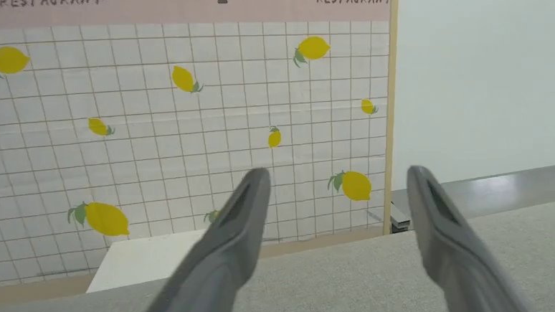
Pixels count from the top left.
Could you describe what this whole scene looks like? Two dark gripper fingers reach over a grey, speckled surface. Behind them stands a white backdrop with a grid of lines and yellow lemons, topped by a pinkish band with lettering. A plain pale wall is visible to the right.
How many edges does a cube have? A cube has 12 edges.
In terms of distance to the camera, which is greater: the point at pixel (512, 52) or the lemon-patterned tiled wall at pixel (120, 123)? The point at pixel (512, 52).
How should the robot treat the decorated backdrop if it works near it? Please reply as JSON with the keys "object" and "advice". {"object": "decorated backdrop", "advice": "Move slowly nearby and avoid pushing or scraping it, since it could shift or get marked."}
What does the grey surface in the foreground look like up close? It has a fine, speckled texture.
